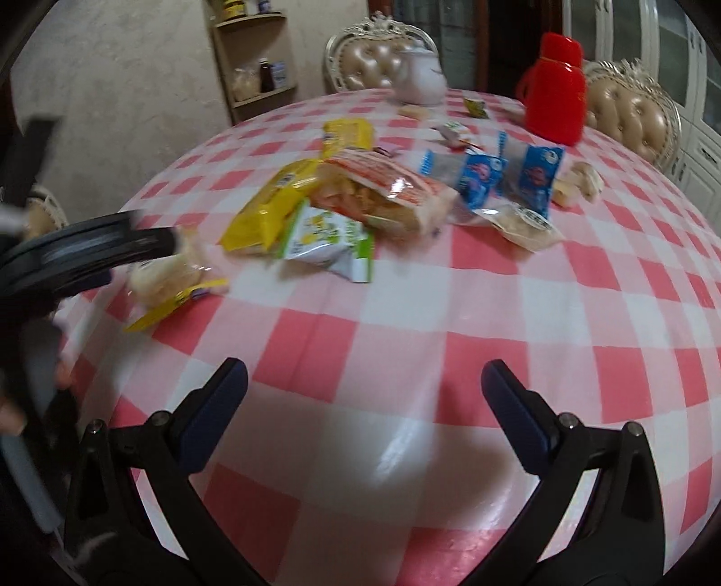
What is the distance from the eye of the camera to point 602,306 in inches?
6.18

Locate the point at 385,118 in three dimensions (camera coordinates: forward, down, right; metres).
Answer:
(0.475, -0.317, 0.040)

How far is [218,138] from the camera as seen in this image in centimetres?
55.9

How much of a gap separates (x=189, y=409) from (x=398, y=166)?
0.199 metres

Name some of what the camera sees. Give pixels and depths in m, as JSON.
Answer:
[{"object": "cake", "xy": [166, 275], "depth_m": 0.169}, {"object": "round table", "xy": [563, 315], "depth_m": 0.158}, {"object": "corner shelf", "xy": [256, 59], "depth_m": 0.856}, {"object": "white teapot", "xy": [418, 76], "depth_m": 0.462}, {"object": "red thermos", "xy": [554, 90], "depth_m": 0.330}]

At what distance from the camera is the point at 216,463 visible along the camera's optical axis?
115 millimetres

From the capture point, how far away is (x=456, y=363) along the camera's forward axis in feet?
0.485

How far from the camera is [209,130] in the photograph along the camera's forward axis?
795mm

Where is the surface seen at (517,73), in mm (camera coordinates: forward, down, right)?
(1546, -1714, 1259)

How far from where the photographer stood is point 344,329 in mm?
172

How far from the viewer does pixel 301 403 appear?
140 mm

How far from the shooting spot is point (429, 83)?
47.5 centimetres

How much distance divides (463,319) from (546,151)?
0.185 metres

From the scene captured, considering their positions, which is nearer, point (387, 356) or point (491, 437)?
point (491, 437)

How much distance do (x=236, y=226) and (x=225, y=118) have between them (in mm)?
892

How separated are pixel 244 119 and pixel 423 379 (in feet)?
3.752

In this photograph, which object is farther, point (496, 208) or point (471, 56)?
point (471, 56)

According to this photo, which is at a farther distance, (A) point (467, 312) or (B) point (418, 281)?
(B) point (418, 281)
